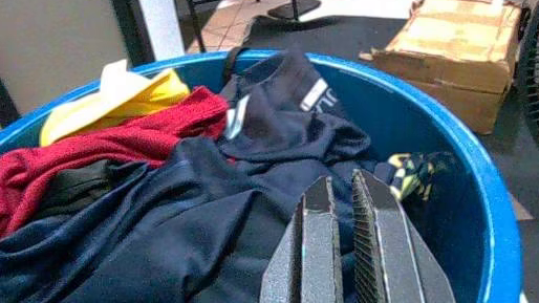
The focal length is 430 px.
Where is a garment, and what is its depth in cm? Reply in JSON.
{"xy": [128, 95], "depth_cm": 29.3}
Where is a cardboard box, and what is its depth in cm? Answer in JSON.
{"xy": [454, 50], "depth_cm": 101.3}
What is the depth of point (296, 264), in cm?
7.8
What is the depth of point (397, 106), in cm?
29.3
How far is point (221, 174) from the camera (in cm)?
21.5
